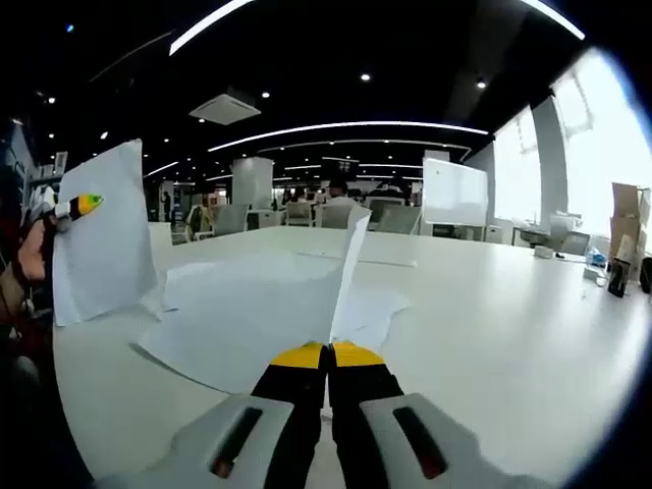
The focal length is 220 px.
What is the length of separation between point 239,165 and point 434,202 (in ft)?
16.596

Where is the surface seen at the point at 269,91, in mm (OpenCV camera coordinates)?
(-875, -2405, 2568)

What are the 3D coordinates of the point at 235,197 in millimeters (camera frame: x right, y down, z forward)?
(-2415, -1348, 5256)

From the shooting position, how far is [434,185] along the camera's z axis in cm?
170.1

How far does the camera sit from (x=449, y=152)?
192.10 inches

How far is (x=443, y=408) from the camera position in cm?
10.3

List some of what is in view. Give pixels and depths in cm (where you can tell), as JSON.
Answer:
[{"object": "sheet", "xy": [346, 275]}, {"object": "loose papers", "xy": [254, 312], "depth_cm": 24.6}, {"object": "whiteboard", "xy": [454, 191], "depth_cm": 173.9}, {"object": "white table", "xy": [509, 337]}]

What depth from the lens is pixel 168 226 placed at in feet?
5.589

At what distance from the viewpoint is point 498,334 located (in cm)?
17.7

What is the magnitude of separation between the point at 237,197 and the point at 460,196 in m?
5.145

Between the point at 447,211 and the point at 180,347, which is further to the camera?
the point at 447,211

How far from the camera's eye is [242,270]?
0.408 metres

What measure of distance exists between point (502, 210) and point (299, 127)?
4.507m

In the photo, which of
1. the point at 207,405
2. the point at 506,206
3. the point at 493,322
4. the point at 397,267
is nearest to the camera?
the point at 207,405

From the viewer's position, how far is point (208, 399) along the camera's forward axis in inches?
4.25

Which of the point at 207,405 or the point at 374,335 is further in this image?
the point at 374,335

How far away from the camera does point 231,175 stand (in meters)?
5.104

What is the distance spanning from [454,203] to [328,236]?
1.576m
